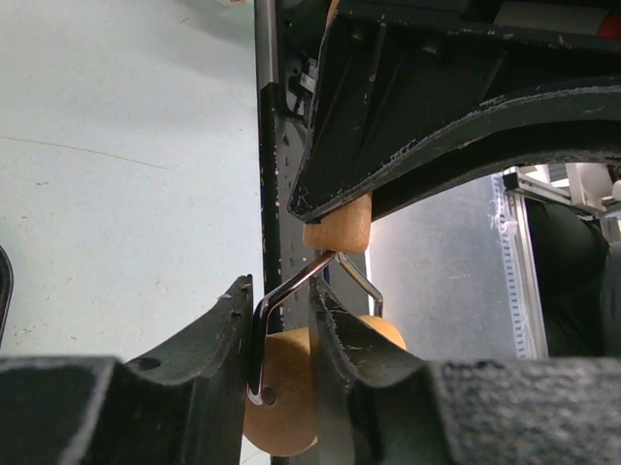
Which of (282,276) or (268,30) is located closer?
(282,276)

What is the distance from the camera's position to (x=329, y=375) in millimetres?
89

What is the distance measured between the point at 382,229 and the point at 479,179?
0.281 meters

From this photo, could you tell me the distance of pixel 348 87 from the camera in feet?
0.519

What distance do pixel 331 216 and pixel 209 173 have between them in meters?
0.222

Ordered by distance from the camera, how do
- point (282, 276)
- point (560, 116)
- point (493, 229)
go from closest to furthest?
point (560, 116), point (282, 276), point (493, 229)

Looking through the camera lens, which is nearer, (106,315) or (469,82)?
(469,82)

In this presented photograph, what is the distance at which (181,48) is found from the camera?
1.216ft

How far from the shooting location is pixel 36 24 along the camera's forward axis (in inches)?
11.45

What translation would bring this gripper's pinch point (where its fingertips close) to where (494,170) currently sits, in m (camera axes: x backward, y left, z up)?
(-0.027, -0.086, 0.044)

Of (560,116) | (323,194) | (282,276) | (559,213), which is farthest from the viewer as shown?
(559,213)

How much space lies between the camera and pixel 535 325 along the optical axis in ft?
2.410

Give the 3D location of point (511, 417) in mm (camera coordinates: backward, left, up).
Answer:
(-33, -15, -14)

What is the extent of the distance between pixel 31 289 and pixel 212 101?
0.221m

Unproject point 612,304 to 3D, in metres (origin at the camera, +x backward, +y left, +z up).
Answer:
(-0.906, -0.630, -0.151)

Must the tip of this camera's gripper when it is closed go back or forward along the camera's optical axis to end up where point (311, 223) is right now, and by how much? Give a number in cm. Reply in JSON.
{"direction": "forward", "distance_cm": 2.7}

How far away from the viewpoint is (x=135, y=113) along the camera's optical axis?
33.0 centimetres

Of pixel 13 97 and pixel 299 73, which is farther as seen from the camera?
pixel 299 73

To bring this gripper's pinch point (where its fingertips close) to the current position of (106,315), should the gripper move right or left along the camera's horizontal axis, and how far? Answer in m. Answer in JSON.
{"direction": "left", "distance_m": 0.135}

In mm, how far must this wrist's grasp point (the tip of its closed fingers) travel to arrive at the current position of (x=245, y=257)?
232

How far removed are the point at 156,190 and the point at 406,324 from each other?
0.326 meters

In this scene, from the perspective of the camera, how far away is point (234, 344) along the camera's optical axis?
0.307 ft

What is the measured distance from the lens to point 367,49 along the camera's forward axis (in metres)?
0.151

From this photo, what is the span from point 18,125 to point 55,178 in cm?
4.2

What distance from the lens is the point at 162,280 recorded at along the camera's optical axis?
1.051 ft

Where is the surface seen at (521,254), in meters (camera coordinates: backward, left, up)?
(-0.754, -0.369, -0.038)

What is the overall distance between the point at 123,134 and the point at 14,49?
89mm
